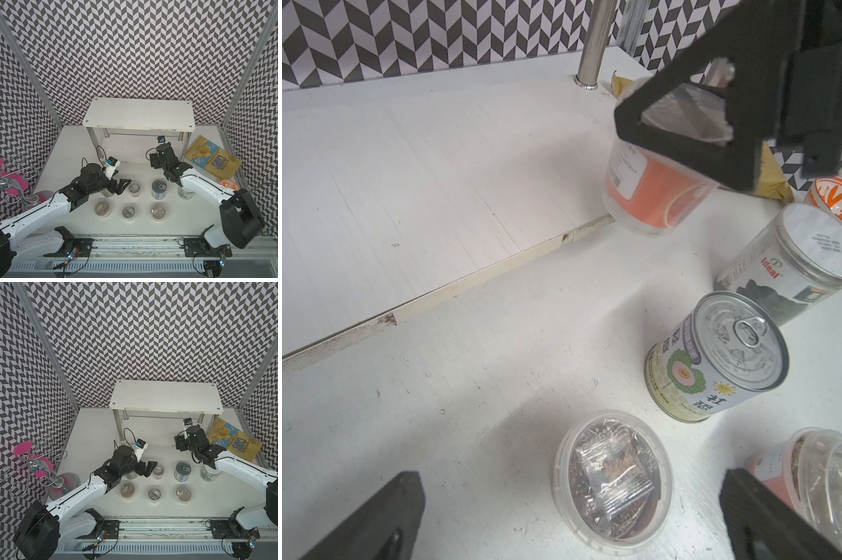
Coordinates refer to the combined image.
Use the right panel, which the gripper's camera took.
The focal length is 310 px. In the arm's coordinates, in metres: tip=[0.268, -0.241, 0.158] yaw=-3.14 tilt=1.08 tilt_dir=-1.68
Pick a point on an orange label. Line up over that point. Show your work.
Orange label: pixel (654, 184)
Spot straight below the gripper: (510, 505)
Error right in the image ≈ 0.067 m
Error up in the image ≈ 0.162 m
Image right, in the arm's axes = (cos(yaw), sin(yaw)) = (cos(-3.14), sin(-3.14)) = (-1.000, -0.002)
Image up, in the arm's axes = (-sin(yaw), cos(yaw)) = (0.002, -1.000)
Move = error right × image right + error up × image up = 0.067 × (-1.000, -0.002) + 0.162 × (0.002, -1.000) = (-0.067, -0.162) m
Goal = tip + move = (0.268, -0.241) + (-0.067, -0.162) = (0.201, -0.403) m
Length of the move = √((-0.067)² + (-0.162)²) = 0.175 m
Already lined up (within 0.02 m)? 0.175 ≥ 0.02, so no
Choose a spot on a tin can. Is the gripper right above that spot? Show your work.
Tin can: pixel (717, 359)
Spot straight below the gripper: (510, 505)
Error right in the image ≈ 0.125 m
Error up in the image ≈ 0.078 m
Image right, in the arm's axes = (cos(yaw), sin(yaw)) = (cos(-3.14), sin(-3.14)) = (-1.000, -0.002)
Image up, in the arm's axes = (-sin(yaw), cos(yaw)) = (0.002, -1.000)
Move = error right × image right + error up × image up = 0.125 × (-1.000, -0.002) + 0.078 × (0.002, -1.000) = (-0.125, -0.078) m
Goal = tip + move = (0.268, -0.241) + (-0.125, -0.078) = (0.143, -0.319) m
Length of the move = √((-0.125)² + (-0.078)²) = 0.147 m
Lined up (within 0.02 m)? 0.147 ≥ 0.02, so no
